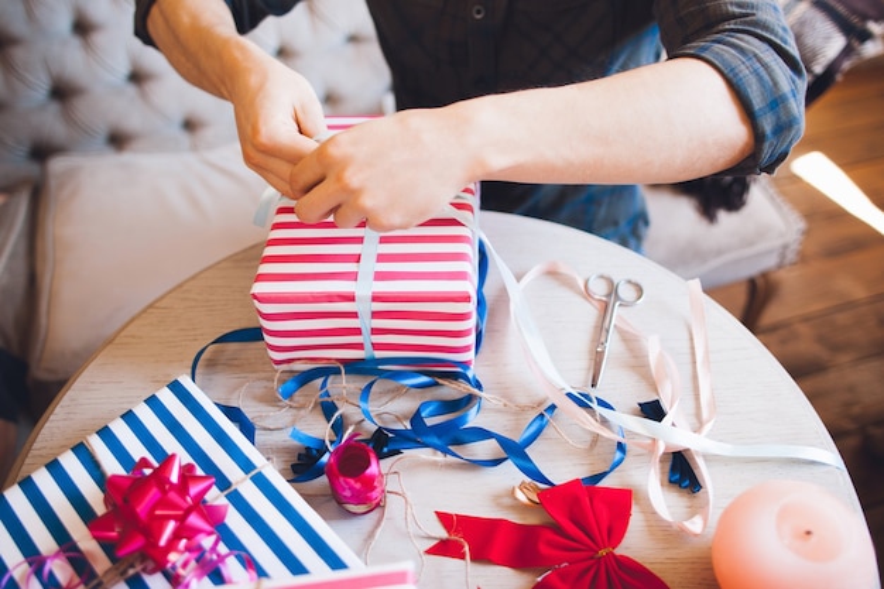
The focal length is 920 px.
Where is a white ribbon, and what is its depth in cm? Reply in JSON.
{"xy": [664, 390], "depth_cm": 77.4}
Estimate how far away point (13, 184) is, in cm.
134.4
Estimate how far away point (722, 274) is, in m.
1.206
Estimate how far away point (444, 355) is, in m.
0.768
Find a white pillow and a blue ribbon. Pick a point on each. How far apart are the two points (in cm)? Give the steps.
White pillow: pixel (129, 240), depth ≈ 116.3 cm
Blue ribbon: pixel (428, 414), depth ≈ 76.2 cm
Gap across the image ≈ 41.9 cm
Depth gap = 116.3 - 76.2 = 40.1 cm
Total distance = √(gap across the image² + depth gap²) = √(41.9² + 40.1²) = 58.0 cm
